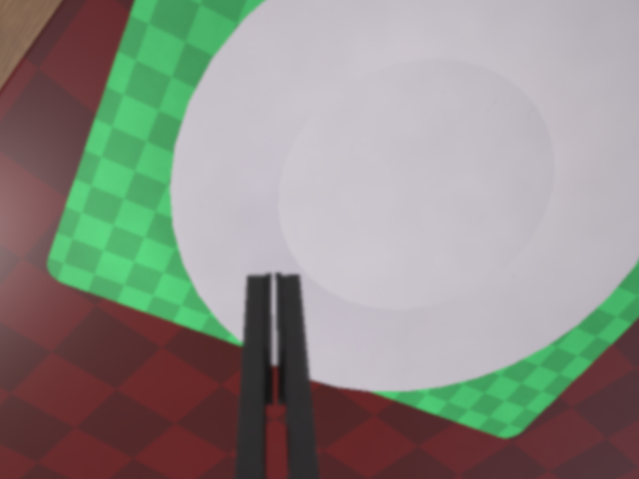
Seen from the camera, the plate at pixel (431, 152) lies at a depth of 9.6 in.
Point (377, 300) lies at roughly 11.2 in from the camera.
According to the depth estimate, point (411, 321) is 11.5 in from the camera.
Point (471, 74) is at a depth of 8.9 in.
